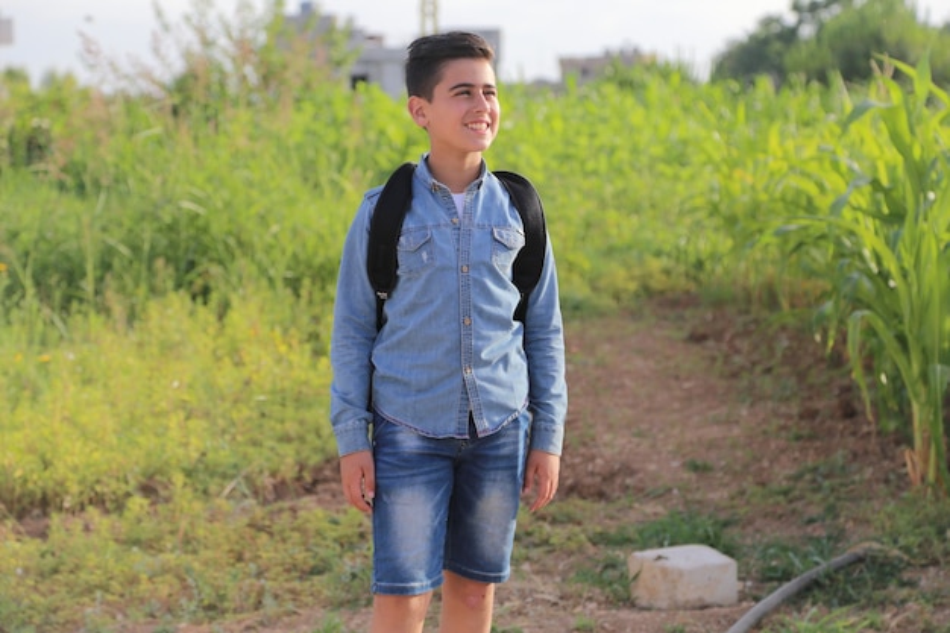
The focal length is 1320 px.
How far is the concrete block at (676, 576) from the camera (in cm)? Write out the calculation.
Edge pixels: (630, 580), (737, 573)
Physical size ≈ 31.2 cm
Apparent size = sqrt((737 - 630)^2 + (580 - 573)^2) = 107 px
Distance = focal length * physical size / apparent size = 1320 * 31.2 / 107 = 384.9 cm
